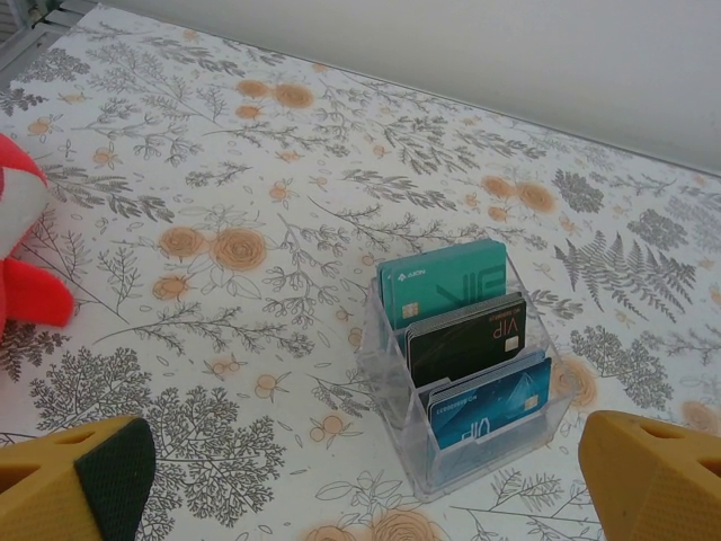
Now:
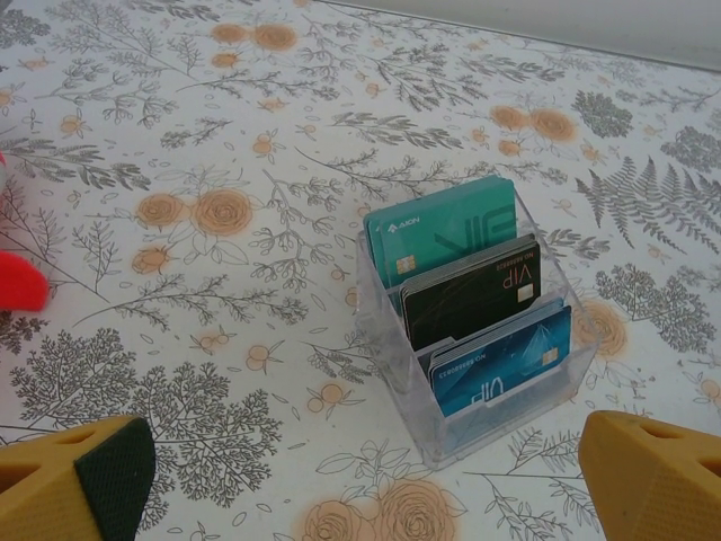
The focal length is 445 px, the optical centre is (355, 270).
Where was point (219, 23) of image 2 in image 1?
[244, 78]
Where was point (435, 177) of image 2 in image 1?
[432, 234]
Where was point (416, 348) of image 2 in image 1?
[417, 385]
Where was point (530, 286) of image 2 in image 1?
[515, 338]
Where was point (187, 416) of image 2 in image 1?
[197, 437]
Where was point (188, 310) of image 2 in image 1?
[203, 337]
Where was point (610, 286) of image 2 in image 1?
[582, 344]
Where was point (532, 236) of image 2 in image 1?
[519, 293]
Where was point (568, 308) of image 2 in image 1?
[548, 359]
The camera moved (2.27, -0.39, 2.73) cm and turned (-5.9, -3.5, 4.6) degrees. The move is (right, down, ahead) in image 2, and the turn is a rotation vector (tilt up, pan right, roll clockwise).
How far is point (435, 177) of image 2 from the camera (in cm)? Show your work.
Match in image 1: (432, 234)
Lens distortion: small
Corrected for the turn = (432, 234) rotated by (5.9, 3.5, -4.6) degrees = (457, 179)
Parallax in x = 457 - 435 = 22 px
Pixels from centre = 457 - 355 = 102 px
Depth = (focal length * move right - pixels from centre * move ahead) / parallax = (445 * 2.27 - 102 * 2.73) / 22 = (1010.15 - 278.46) / 22 = 731.69 / 22 = 33.3 cm
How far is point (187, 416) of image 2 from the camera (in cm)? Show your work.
Match in image 1: (197, 437)
Lens distortion: small
Corrected for the turn = (197, 437) rotated by (5.9, 3.5, -4.6) degrees = (243, 394)
Parallax in x = 243 - 187 = 56 px
Pixels from centre = 243 - 355 = -112 px
Depth = (focal length * move right - pixels from centre * move ahead) / parallax = (445 * 2.27 - (-112) * 2.73) / 56 = (1010.15 - (-305.76)) / 56 = 1315.91 / 56 = 23.5 cm
